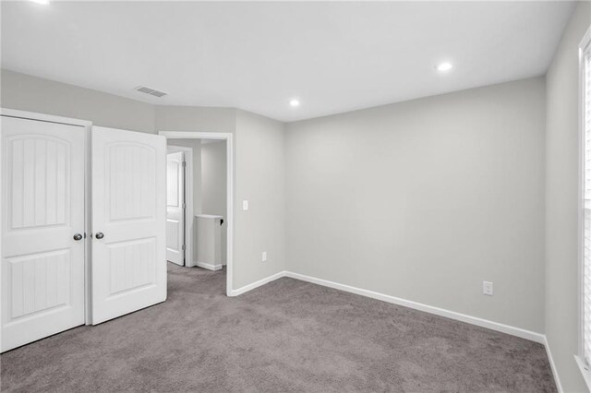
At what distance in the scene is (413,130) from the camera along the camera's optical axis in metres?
3.37

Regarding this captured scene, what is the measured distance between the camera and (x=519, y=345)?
2.58 m

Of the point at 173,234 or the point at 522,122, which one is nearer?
the point at 522,122

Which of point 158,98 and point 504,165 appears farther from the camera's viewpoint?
point 158,98

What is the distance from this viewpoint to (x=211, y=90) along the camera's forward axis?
3115 millimetres

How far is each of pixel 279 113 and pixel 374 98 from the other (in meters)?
1.30

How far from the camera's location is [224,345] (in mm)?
2590

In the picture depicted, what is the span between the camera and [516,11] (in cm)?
174

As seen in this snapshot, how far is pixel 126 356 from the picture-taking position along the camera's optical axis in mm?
2414

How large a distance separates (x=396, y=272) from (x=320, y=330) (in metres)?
1.23

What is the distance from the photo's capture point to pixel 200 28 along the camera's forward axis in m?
1.92

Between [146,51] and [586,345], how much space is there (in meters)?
3.28

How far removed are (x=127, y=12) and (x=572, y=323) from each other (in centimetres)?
318

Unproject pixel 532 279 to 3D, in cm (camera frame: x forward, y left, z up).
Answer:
(269, -218, -77)

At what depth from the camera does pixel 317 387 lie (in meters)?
2.06

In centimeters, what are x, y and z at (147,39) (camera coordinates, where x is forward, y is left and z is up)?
(205, 104, 110)

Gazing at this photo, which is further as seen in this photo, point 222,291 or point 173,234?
point 173,234

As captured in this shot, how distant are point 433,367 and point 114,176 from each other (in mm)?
3468

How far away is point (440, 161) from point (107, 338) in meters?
3.76

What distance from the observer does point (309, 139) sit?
14.1 feet

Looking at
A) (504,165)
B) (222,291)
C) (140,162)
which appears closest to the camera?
(504,165)

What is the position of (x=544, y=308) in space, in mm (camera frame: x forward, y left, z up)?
(2631, -2236, -1008)

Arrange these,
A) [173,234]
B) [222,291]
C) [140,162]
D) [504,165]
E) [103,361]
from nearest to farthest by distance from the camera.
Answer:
[103,361] → [504,165] → [140,162] → [222,291] → [173,234]
